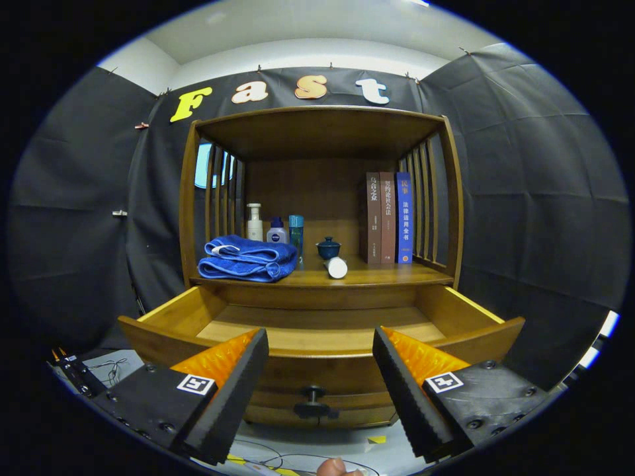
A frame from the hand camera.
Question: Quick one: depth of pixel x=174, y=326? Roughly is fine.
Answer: 11 inches.

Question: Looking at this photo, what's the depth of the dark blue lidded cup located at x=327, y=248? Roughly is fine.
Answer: 24 inches.

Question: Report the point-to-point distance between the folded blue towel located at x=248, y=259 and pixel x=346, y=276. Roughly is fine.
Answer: 8 inches.

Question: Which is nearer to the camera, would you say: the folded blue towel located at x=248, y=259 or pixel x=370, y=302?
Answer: The folded blue towel located at x=248, y=259.

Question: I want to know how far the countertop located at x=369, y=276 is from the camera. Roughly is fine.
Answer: 17 inches.

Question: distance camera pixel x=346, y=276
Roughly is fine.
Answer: 17 inches.

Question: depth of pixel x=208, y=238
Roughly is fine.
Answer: 19 inches.

